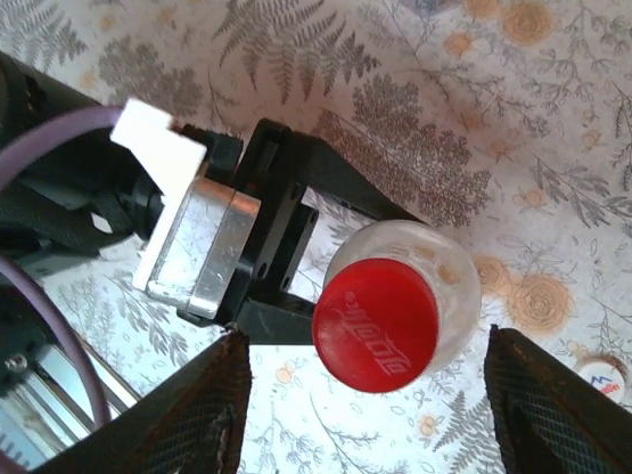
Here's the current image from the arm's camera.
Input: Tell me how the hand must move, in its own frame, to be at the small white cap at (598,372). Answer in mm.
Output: 161 millimetres to the right, 166 millimetres down and 147 millimetres forward
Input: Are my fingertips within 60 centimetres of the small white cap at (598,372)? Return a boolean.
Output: True
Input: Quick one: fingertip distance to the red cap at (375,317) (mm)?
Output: Approx. 8 millimetres
